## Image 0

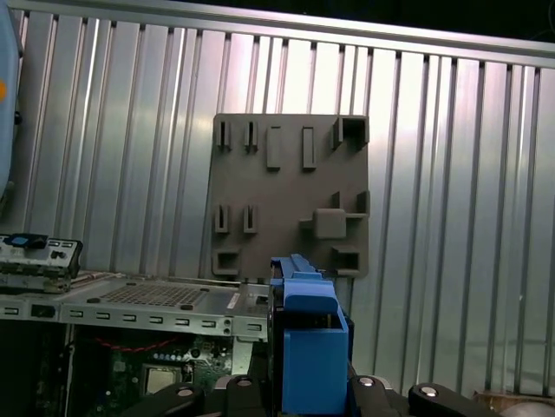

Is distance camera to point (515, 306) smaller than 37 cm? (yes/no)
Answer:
No.
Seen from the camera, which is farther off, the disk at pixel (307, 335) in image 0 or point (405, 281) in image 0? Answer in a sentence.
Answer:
Point (405, 281) in image 0 is further.
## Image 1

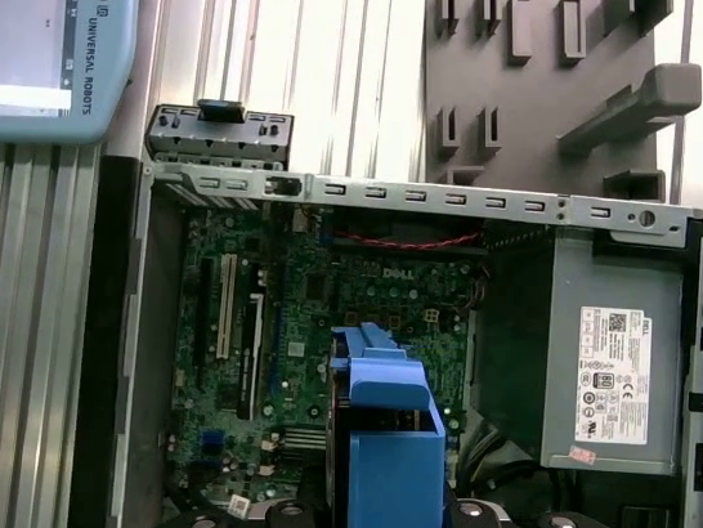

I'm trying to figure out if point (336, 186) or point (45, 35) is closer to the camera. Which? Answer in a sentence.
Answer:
Point (336, 186) sits closer.
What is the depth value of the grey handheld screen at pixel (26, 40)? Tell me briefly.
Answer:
41.3 cm.
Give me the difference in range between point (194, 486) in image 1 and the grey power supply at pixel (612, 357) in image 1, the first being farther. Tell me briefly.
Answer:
Looks like 10.9 cm.
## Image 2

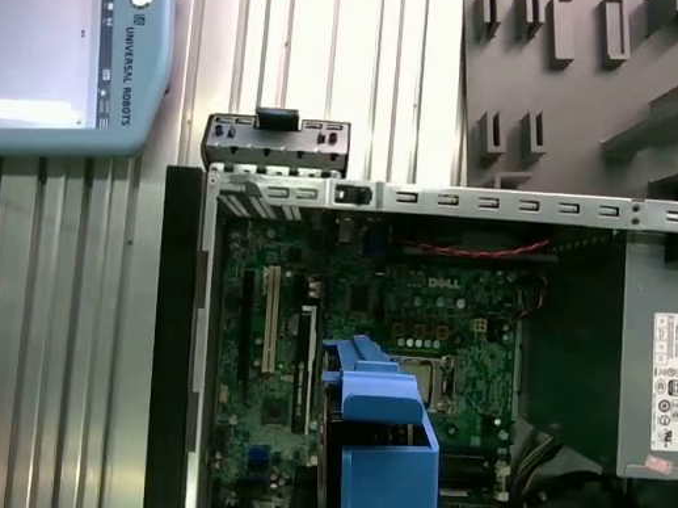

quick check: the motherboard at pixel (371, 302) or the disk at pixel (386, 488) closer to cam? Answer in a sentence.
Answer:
The disk is in front.
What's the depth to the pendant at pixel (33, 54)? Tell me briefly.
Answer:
Maybe 42.3 cm.
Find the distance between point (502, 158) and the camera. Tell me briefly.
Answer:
About 45.0 cm.
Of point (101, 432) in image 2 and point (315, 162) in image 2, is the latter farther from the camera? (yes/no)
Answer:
No.
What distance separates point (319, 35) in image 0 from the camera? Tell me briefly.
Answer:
Somewhere near 47.4 cm.
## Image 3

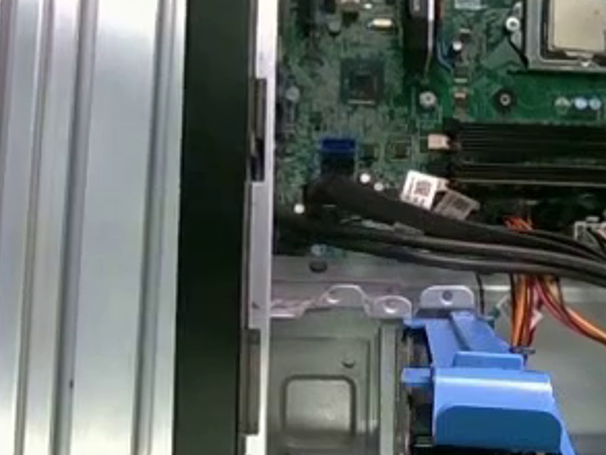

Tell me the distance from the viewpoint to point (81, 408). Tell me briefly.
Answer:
Close to 42.5 cm.
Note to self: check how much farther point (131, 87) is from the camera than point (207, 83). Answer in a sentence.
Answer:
Point (131, 87) is farther by 18.4 cm.
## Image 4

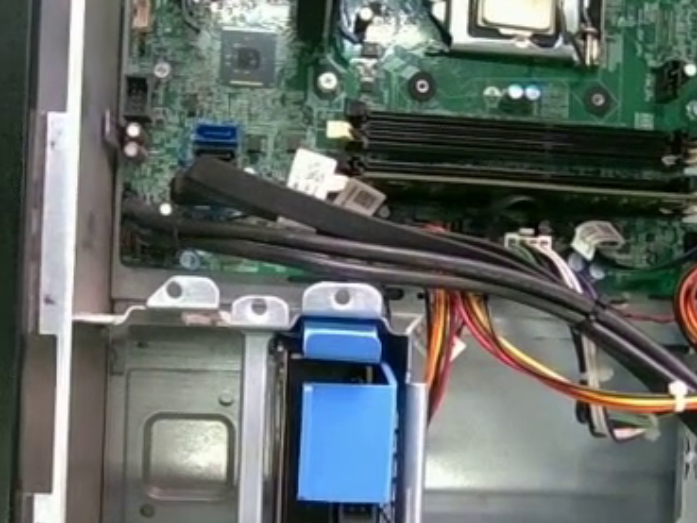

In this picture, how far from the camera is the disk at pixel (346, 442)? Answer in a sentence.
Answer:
I'd say 16.0 cm.
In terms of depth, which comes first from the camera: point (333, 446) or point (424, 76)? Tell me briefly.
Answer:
Point (333, 446), by the look of it.
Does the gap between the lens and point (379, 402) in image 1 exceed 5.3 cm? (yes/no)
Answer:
Yes.
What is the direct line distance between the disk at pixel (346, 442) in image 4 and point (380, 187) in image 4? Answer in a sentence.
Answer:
The distance is about 14.8 cm.
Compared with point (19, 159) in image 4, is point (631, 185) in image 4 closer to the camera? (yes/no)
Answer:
No.
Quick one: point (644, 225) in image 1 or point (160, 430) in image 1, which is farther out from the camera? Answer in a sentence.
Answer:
Point (160, 430) in image 1 is farther.
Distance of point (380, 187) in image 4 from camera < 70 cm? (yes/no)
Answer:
Yes.
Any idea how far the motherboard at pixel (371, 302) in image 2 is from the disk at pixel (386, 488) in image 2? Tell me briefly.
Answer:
About 32.0 cm apart.
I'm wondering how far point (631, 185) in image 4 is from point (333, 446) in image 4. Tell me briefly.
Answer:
Roughly 20.9 cm in a straight line.
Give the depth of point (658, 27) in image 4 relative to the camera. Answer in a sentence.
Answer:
That's 32.9 cm.
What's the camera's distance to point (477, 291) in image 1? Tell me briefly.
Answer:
Close to 43.4 cm.
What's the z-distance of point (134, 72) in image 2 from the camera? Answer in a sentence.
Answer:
It's 41.4 cm away.
